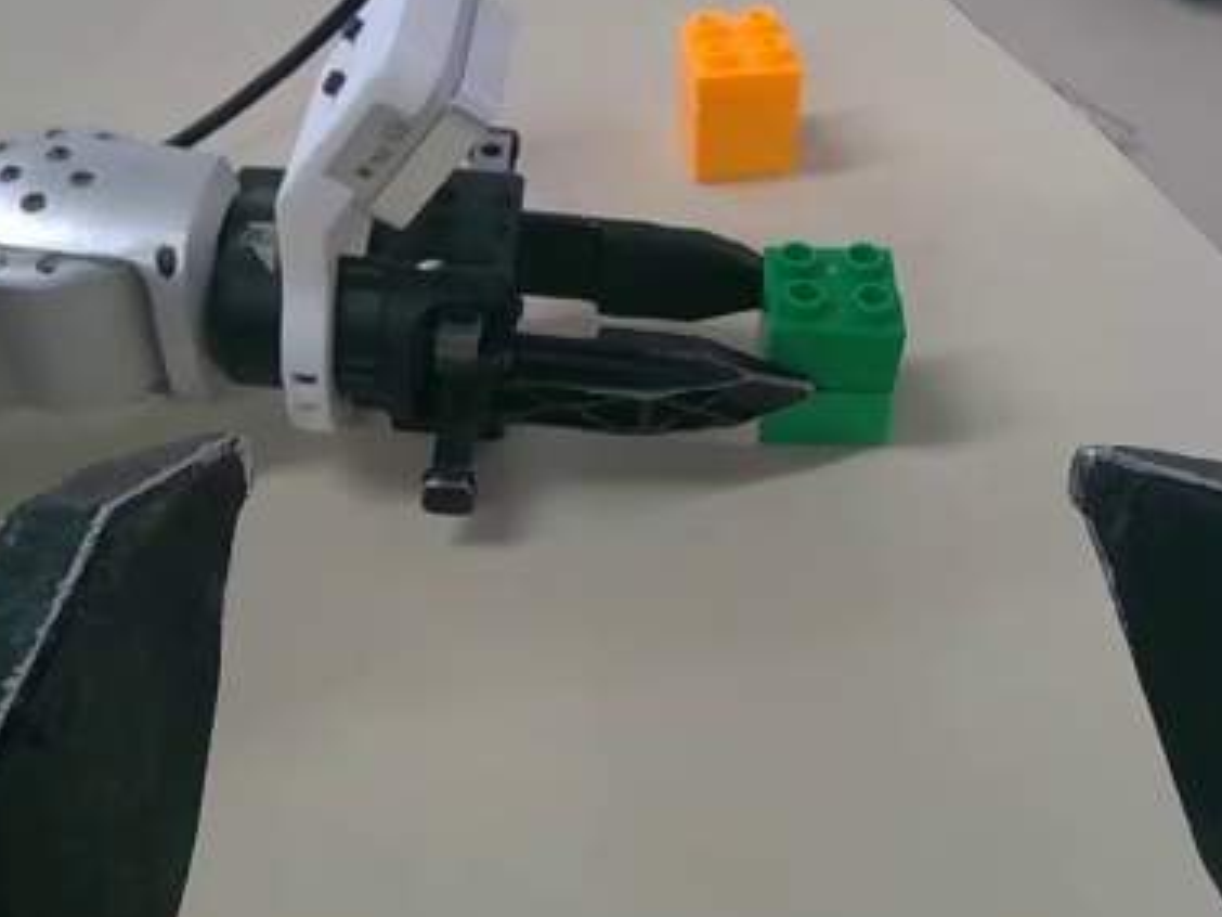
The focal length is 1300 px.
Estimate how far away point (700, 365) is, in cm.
28.8
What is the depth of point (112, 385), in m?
0.295
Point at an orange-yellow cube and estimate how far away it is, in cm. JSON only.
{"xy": [742, 89], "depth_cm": 36.6}
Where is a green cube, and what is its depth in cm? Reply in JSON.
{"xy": [840, 336], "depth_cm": 28.7}
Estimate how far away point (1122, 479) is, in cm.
9.7
